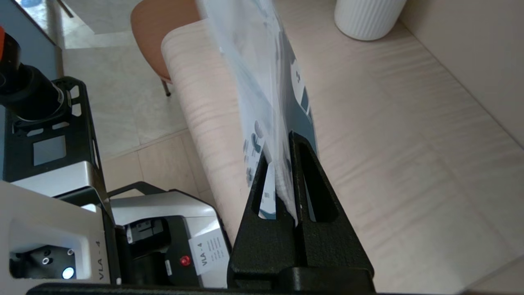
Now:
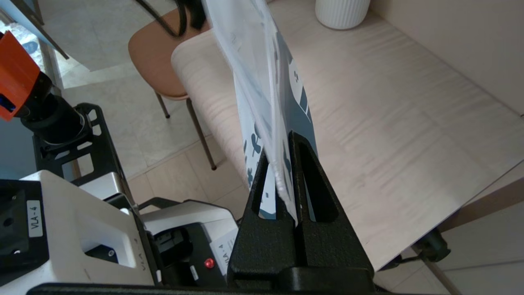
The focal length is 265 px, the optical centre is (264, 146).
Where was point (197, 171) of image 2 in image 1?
[190, 157]
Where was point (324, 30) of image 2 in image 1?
[341, 38]
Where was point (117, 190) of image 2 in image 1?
[87, 182]
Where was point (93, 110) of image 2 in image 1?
[76, 87]
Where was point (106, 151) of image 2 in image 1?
[83, 134]
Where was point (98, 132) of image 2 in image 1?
[77, 113]
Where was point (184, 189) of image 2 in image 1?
[174, 174]
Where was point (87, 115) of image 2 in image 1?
[68, 92]
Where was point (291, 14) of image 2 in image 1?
[306, 12]
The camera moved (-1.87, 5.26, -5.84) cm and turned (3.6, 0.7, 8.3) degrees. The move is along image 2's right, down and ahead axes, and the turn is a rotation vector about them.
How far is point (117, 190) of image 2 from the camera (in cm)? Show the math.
Match in image 1: (87, 182)
Lens distortion: small
Without the rotation = (87, 182) rotated by (-3.6, -0.7, -8.3) degrees = (88, 226)
Shift in y = 226 - 190 = 36 px
Pixels from centre = 226 - 146 = 80 px
Depth = (focal length × move down - pixels from centre × move ahead) / shift = (265 × 5.26 - 80 × (-5.84)) / 36 = (1393.9 - (-467.2)) / 36 = 1861.1 / 36 = 51.7 cm
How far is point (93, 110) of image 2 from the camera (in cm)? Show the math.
Match in image 1: (76, 87)
Lens distortion: small
Without the rotation = (76, 87) rotated by (-3.6, -0.7, -8.3) degrees = (67, 132)
Shift in x = 67 - 93 = -26 px
Pixels from centre = 67 - 264 = -197 px
Depth = (focal length × move right - pixels from centre × move ahead) / shift = (265 × (-1.87) - (-197) × (-5.84)) / (-26) = (-495.55 - 1150.48) / (-26) = -1646.03 / (-26) = 63.3 cm
